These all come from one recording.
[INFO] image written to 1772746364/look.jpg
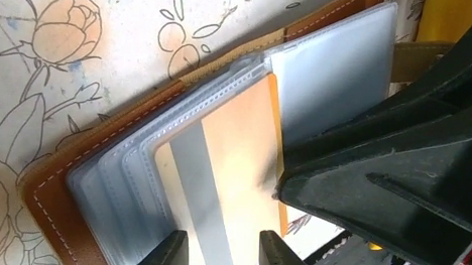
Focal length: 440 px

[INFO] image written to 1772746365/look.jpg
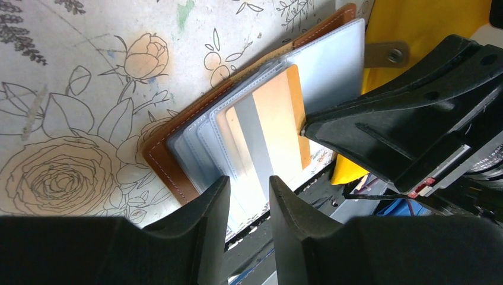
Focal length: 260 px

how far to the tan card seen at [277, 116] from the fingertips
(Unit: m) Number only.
0.041
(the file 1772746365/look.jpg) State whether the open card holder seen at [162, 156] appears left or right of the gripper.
left
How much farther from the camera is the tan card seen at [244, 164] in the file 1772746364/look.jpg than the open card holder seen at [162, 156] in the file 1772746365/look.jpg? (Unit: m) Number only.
0.038
